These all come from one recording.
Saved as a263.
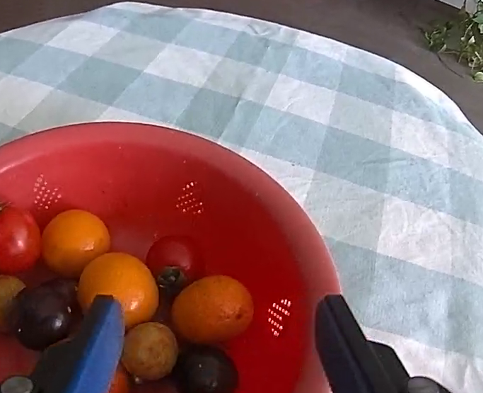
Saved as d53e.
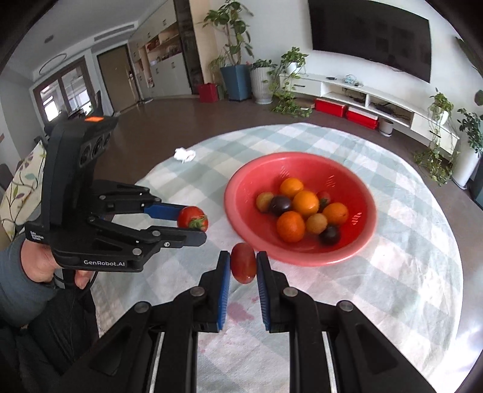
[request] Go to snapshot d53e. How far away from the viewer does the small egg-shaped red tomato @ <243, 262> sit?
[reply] The distance from the camera to the small egg-shaped red tomato @ <243, 262> is 11.6 centimetres.
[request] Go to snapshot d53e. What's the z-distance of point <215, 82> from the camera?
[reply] From where the picture was taken, point <215, 82> is about 248.7 centimetres away.
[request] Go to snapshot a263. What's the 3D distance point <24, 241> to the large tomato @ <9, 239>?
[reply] In the real scene, point <24, 241> and the large tomato @ <9, 239> are separated by 0.7 centimetres, point to point.
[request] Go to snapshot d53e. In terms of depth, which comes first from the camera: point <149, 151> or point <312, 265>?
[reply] Of point <149, 151> and point <312, 265>, the one in front from the camera's view is point <312, 265>.
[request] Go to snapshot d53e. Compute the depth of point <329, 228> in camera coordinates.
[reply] The camera is separated from point <329, 228> by 21.9 centimetres.
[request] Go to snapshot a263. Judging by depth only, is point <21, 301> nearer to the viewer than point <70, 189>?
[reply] yes
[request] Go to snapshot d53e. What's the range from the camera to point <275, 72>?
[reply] Along the camera's viewing axis, point <275, 72> is 172.4 centimetres out.
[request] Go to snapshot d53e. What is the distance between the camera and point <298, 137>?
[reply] The camera is separated from point <298, 137> by 43.2 centimetres.
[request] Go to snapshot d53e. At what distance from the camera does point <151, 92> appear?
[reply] From where the picture was taken, point <151, 92> is about 373.2 centimetres away.
